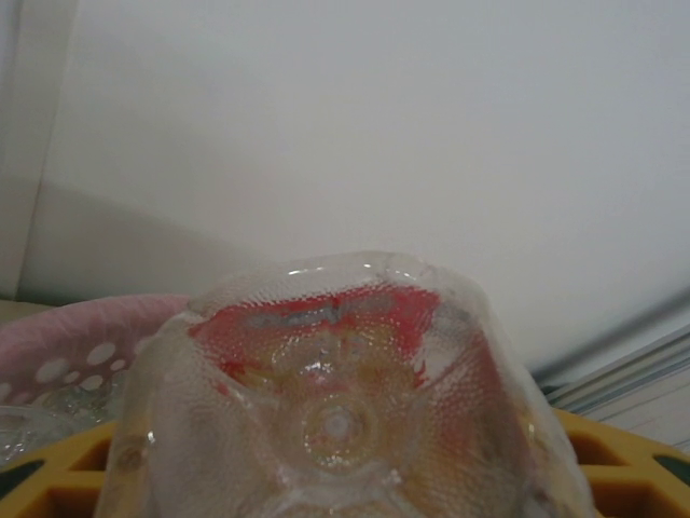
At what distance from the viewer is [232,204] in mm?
398

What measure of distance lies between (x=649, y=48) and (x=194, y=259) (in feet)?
1.511

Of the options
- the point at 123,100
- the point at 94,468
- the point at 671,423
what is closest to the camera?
the point at 94,468

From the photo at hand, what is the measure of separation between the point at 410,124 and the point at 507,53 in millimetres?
92

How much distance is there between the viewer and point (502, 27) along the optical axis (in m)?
0.313

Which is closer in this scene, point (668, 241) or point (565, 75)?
point (565, 75)

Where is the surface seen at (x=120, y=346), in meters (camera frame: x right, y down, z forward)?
(-0.099, 0.041, 0.188)

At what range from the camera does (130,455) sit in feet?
0.213

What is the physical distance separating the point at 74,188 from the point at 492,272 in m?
0.488

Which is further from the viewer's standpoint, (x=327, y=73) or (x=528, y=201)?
(x=528, y=201)

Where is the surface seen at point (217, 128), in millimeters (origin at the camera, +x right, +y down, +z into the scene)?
(-99, -102, 336)

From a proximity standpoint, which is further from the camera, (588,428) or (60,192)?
(60,192)

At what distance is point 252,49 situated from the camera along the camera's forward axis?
29.4cm

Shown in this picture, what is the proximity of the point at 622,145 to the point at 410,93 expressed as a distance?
0.250 metres

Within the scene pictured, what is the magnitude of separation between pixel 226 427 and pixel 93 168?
34.3 cm

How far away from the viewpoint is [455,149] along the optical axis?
39.6 centimetres

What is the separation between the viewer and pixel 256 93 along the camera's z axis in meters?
0.320

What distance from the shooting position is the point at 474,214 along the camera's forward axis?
0.471 meters

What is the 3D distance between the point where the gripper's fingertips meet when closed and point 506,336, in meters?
0.699

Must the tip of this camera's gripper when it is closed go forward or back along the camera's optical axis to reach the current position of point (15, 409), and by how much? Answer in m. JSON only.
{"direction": "forward", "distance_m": 0.056}

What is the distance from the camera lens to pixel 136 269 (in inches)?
17.37

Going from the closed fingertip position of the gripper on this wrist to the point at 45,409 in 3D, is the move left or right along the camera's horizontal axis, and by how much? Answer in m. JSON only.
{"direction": "left", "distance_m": 0.113}

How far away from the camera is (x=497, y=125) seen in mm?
383

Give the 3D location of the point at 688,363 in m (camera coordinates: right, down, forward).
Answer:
(0.584, 0.179, 0.698)

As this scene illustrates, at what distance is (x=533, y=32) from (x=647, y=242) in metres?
0.414

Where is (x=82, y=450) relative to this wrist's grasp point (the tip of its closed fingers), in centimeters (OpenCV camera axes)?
(-4.2, -0.3, -2.7)

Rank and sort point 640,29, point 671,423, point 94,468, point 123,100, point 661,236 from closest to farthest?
point 94,468
point 123,100
point 640,29
point 661,236
point 671,423
